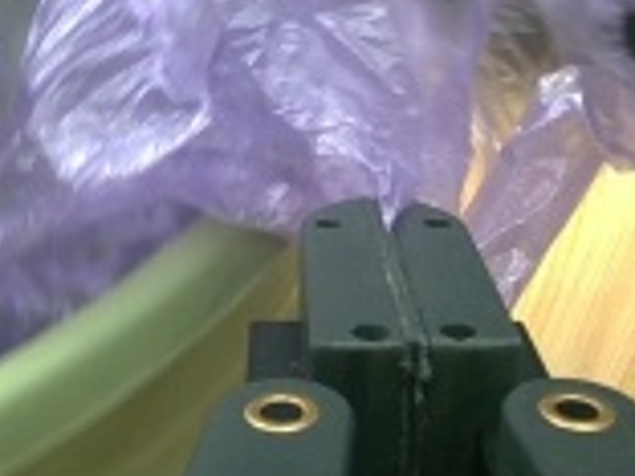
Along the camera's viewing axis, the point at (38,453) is 10.4 cm out.
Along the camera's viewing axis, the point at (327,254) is 9.9 cm out.
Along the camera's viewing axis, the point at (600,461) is 6.5 cm out.
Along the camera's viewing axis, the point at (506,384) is 8.3 cm out.
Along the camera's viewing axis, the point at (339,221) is 10.7 cm out.
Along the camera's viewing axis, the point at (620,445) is 6.7 cm out.
